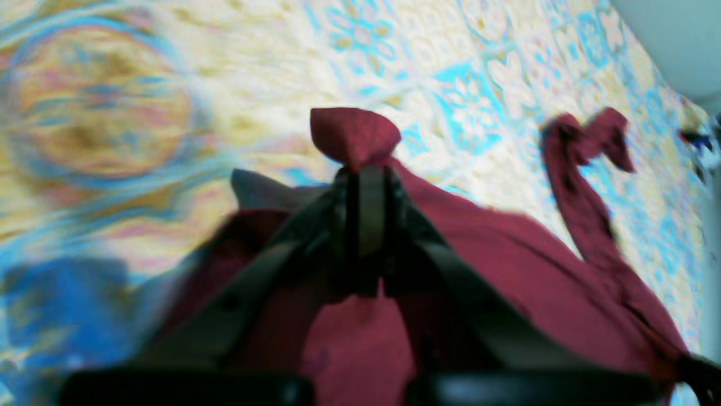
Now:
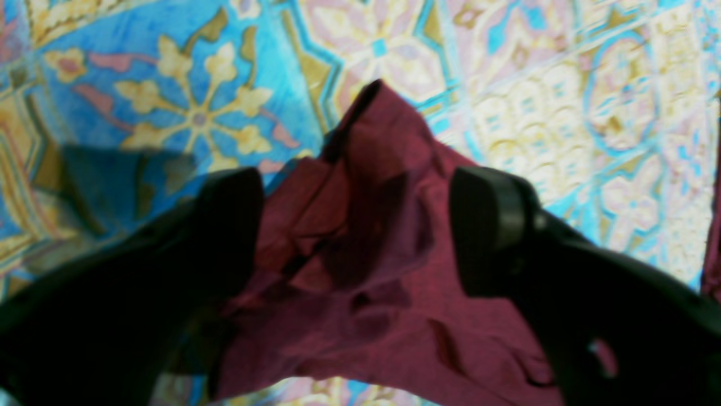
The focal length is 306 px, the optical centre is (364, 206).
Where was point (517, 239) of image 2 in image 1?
moved
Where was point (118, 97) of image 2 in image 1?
out of view
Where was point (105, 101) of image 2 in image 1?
out of view
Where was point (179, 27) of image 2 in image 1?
out of view
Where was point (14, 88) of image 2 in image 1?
out of view
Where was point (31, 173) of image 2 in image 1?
out of view
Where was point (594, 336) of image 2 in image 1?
on the gripper
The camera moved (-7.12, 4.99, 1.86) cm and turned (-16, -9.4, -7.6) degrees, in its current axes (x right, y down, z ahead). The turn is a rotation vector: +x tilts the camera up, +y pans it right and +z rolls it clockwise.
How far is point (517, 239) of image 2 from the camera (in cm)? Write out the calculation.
In image 1: it moved, so can't triangulate
Depth by eye ≈ 7.4 cm
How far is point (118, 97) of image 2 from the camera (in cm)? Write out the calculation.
In image 1: out of view, so can't triangulate
Depth by eye ≈ 11.9 cm
